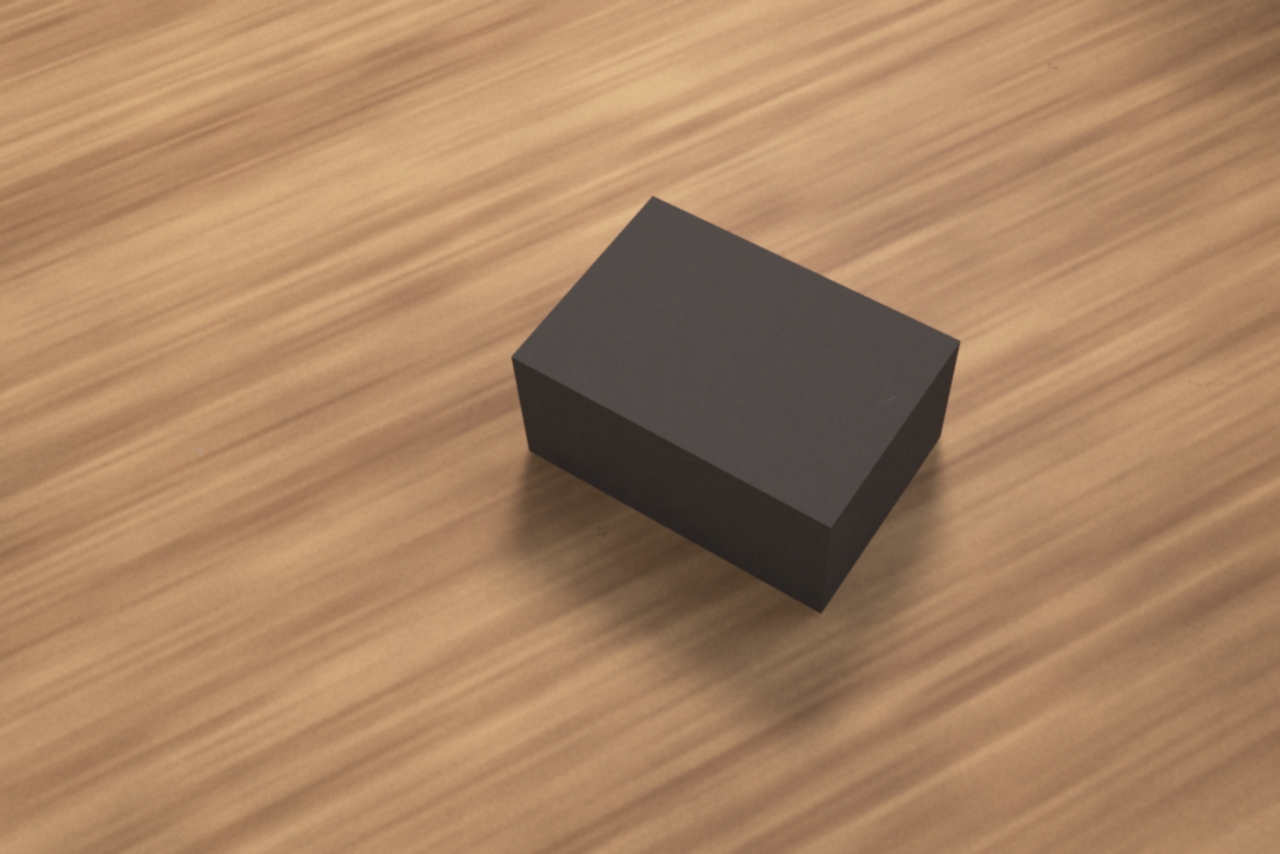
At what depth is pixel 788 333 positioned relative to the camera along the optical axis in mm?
269

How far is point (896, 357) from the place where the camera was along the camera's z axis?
0.869ft

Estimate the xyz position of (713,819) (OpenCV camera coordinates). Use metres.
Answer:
(0.012, 0.064, 0.251)

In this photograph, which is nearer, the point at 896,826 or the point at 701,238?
the point at 896,826

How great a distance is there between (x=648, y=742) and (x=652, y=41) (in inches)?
6.73

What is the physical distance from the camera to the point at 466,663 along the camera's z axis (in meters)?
0.269

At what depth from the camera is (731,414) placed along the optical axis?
0.260m

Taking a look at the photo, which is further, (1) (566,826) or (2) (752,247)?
(2) (752,247)

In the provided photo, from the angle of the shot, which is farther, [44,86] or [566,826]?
[44,86]

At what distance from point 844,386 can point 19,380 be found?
0.542ft

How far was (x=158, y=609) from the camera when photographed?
0.911 ft

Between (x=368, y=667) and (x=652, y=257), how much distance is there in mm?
89

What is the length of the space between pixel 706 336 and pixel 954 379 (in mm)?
57

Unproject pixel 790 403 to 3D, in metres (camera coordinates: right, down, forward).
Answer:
(0.025, -0.004, 0.260)

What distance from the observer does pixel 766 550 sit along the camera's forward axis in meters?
0.266

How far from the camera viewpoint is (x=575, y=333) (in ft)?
0.888

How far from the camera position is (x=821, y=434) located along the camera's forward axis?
257mm
